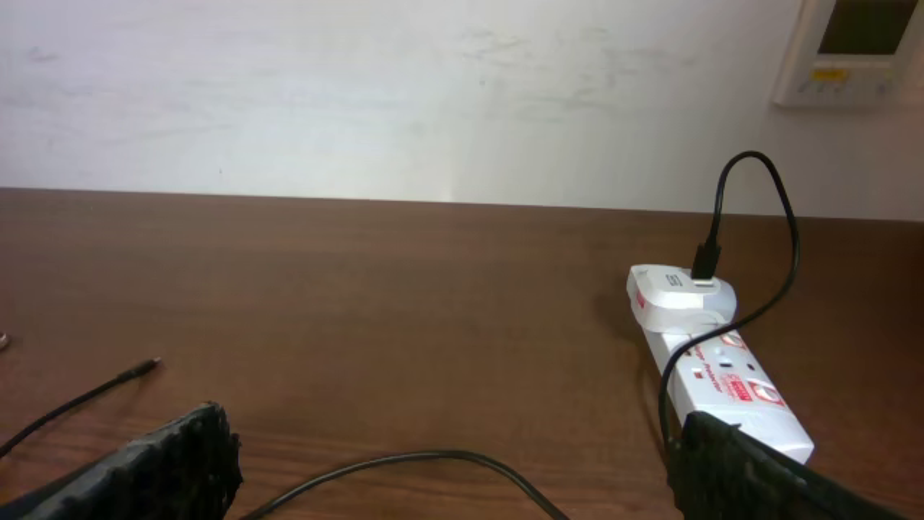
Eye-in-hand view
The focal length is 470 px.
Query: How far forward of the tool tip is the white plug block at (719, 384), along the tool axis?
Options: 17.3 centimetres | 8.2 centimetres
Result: 17.3 centimetres
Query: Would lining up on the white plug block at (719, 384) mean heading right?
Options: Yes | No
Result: Yes
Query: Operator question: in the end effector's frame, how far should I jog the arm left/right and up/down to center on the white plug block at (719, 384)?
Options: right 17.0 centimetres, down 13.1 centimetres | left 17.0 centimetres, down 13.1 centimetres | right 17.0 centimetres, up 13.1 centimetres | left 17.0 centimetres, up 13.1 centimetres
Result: right 17.0 centimetres, down 13.1 centimetres
